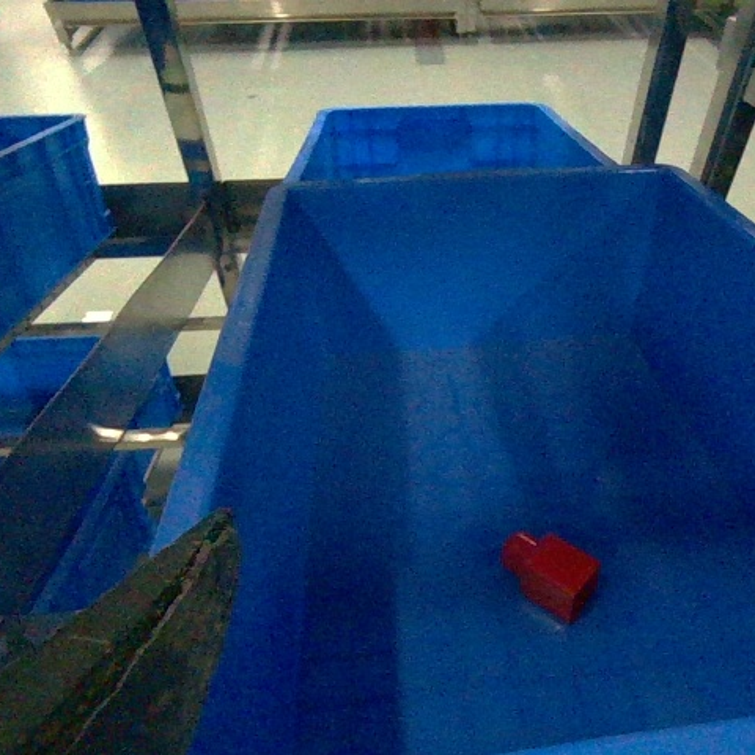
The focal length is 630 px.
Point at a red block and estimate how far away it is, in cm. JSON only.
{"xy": [556, 574], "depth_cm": 37.2}
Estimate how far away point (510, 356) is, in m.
0.610
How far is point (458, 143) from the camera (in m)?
0.916
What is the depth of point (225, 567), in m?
0.093
